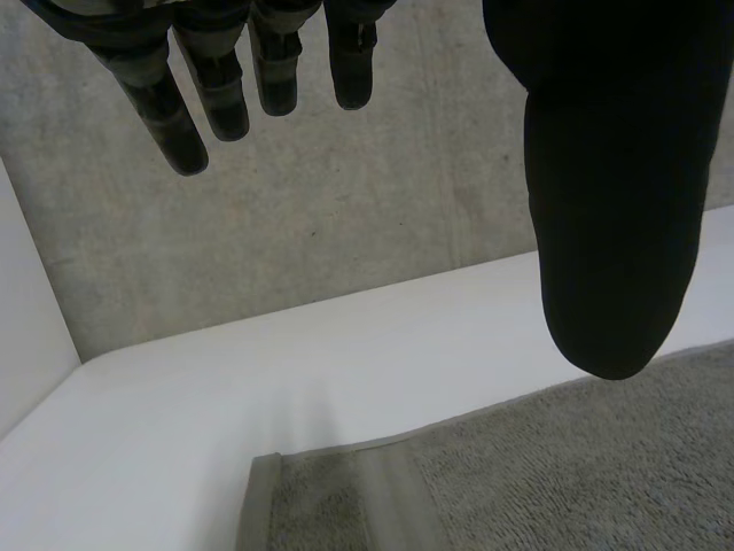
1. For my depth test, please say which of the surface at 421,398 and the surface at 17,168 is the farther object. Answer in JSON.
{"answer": "surface at 17,168"}
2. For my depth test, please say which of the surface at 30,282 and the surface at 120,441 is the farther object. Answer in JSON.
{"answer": "surface at 30,282"}
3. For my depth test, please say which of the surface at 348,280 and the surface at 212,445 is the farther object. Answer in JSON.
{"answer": "surface at 348,280"}
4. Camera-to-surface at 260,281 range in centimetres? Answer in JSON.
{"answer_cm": 65.5}
